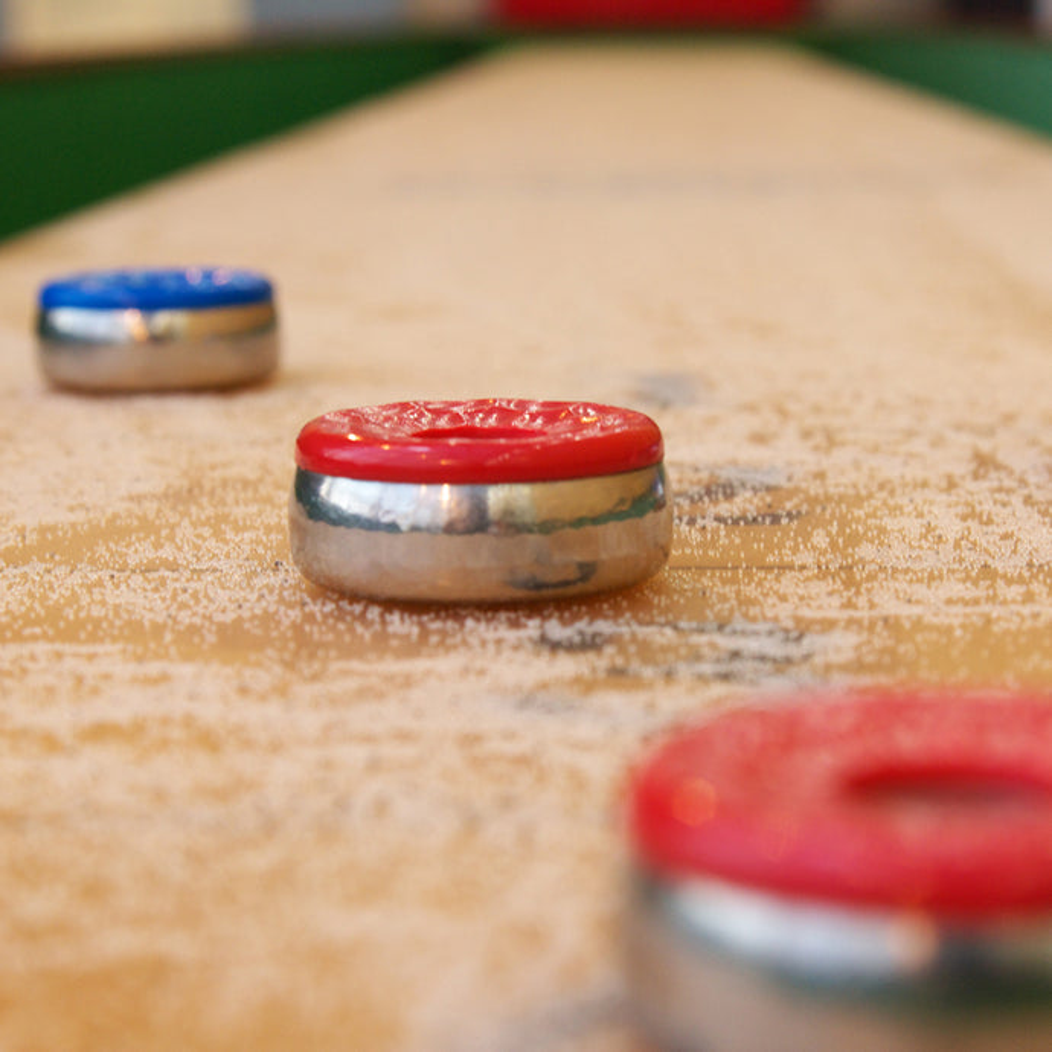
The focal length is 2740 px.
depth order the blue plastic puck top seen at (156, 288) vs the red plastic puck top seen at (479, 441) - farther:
blue plastic puck top
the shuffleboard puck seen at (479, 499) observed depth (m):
0.424
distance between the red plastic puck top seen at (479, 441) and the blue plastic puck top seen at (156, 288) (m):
0.223
